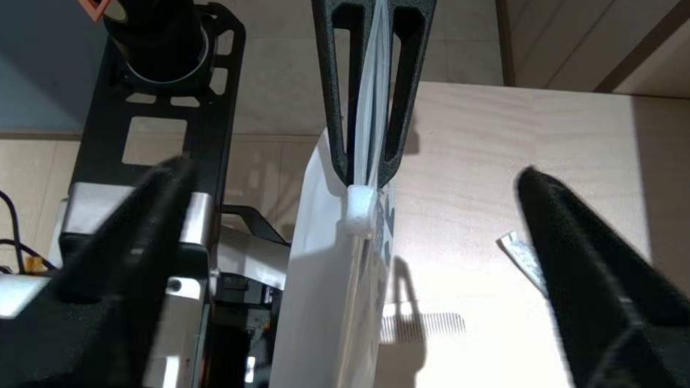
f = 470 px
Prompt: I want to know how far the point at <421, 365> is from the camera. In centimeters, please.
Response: It's roughly 31.8 centimeters from the lens.

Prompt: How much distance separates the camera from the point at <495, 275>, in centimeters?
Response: 33.7 centimeters or so.

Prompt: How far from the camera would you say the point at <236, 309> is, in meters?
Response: Its depth is about 0.896 meters.

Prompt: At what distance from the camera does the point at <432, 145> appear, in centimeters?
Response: Around 37.0 centimeters.

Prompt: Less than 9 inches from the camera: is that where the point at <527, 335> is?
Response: no

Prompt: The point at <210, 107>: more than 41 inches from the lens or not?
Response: no

